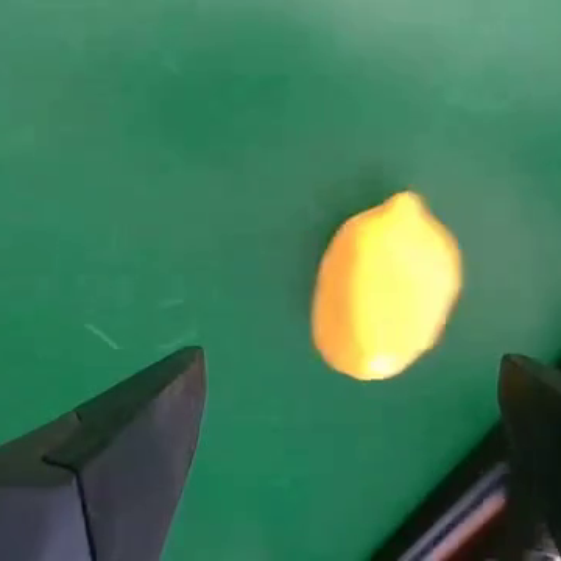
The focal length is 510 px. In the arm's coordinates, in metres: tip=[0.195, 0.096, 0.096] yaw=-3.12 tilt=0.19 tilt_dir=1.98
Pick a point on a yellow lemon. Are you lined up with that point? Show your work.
Yellow lemon: pixel (390, 267)
Where the gripper would land: (320, 195)
Error right in the picture ~ 0.022 m
Error up in the picture ~ -0.013 m
Picture right, in the arm's axes = (cos(yaw), sin(yaw)) = (cos(-3.12), sin(-3.12)) = (-1.000, -0.022)
Picture up, in the arm's axes = (-sin(yaw), cos(yaw)) = (0.022, -1.000)
Move = error right * picture right + error up * picture up = 0.022 * (-1.000, -0.022) + (-0.013) * (0.022, -1.000) = (-0.022, 0.013) m
Target = tip + move = (0.195, 0.096) + (-0.022, 0.013) = (0.173, 0.109) m
Distance to move = sqrt((-0.022)**2 + 0.013**2) = 0.026 m
Lined up (within 0.02 m)? 0.026 >= 0.02, so no
